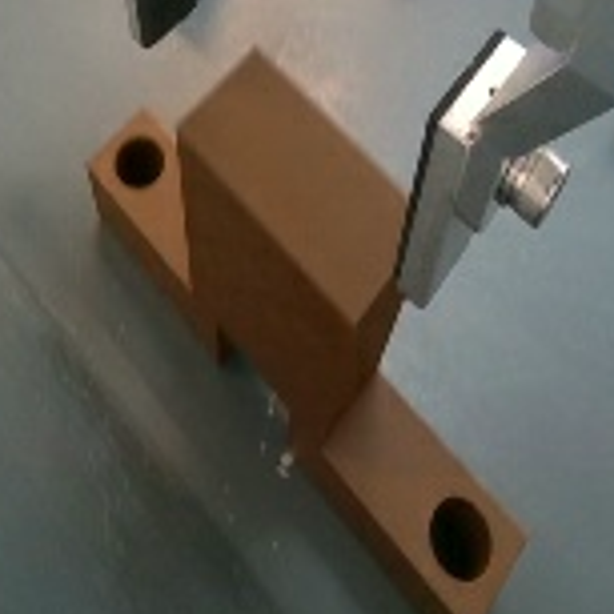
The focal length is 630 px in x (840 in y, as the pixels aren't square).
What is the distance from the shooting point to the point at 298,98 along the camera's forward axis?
0.162m

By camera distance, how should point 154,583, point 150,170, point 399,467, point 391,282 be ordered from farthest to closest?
point 150,170, point 399,467, point 154,583, point 391,282

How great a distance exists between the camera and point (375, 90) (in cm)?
29.8

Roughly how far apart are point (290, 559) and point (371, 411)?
0.050 meters

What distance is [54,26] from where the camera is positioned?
0.293 m

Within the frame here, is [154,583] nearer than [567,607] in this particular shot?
Yes

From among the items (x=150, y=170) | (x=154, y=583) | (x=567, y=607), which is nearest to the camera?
(x=154, y=583)

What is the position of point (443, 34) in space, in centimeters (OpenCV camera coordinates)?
(6.8, -10.3, 31.4)

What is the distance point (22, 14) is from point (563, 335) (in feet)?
0.897

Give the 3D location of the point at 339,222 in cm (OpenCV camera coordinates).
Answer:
(0.7, -1.5, 15.0)

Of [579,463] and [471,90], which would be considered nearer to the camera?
[471,90]

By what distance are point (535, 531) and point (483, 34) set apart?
182 mm

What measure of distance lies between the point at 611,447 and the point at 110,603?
18.7 centimetres

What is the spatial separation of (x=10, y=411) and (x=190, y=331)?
0.075 metres

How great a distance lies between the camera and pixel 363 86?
29.8cm

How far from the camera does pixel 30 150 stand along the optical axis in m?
0.267

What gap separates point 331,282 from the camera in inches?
5.70

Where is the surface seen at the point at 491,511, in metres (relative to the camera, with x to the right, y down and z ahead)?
(0.057, 0.048, 0.204)

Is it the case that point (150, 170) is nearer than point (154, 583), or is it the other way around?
point (154, 583)

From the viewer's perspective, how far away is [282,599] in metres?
0.218

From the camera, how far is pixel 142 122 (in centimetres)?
24.0

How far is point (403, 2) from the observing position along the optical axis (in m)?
0.319

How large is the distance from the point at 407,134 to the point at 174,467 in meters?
0.153
